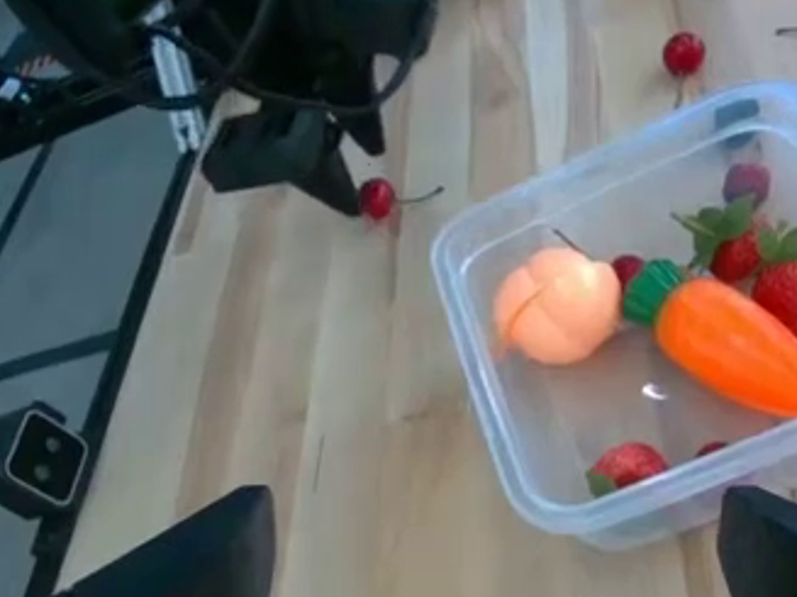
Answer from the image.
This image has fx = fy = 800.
Operator: In the actual world, the orange carrot at [739, 344] is how far from the round peach-orange fruit at [559, 305] (mm)? Tell me briefly.
Robot: Best guess: 75 mm.
Operator: How wide is the round peach-orange fruit, for grasping purposes (mm)? Tell me briefly.
Robot: About 55 mm, judging by the image.
